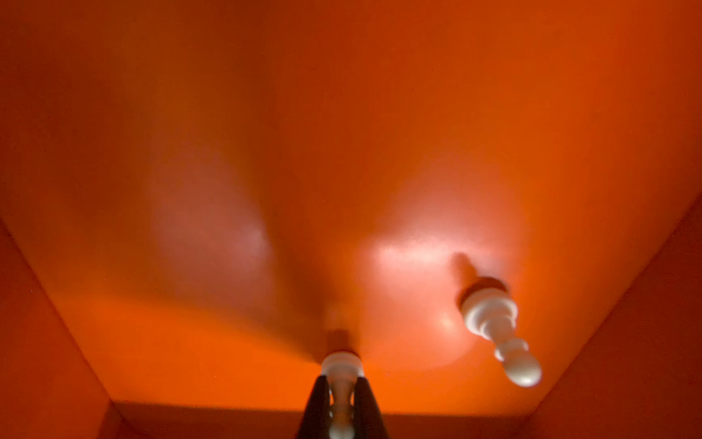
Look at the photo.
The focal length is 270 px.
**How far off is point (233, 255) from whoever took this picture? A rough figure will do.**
8 cm

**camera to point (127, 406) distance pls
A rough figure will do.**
11 cm

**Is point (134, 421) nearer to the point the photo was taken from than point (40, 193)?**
no

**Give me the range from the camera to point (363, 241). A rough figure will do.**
8 cm

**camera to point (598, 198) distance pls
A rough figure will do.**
7 cm

